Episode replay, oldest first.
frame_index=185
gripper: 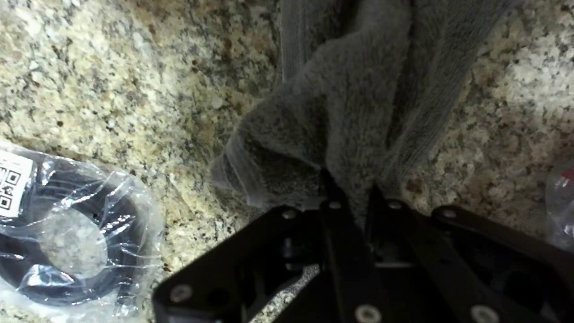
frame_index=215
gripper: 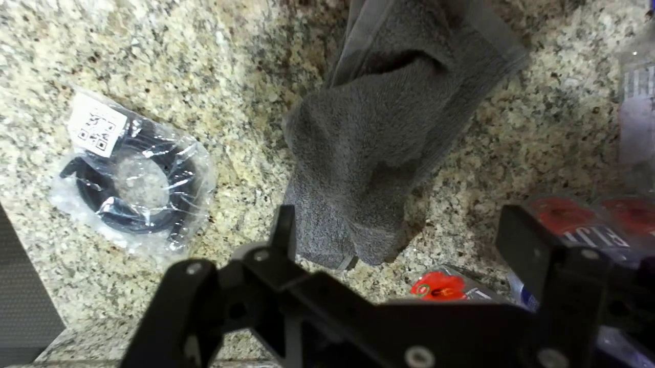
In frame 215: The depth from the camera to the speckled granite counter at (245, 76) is 37.6 centimeters.
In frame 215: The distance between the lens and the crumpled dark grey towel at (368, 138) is 29.2 centimeters.
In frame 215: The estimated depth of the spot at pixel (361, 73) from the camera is 31.4 centimeters.
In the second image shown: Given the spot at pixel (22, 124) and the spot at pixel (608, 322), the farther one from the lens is the spot at pixel (22, 124).
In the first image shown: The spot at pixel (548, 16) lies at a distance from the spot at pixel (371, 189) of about 21.8 centimeters.
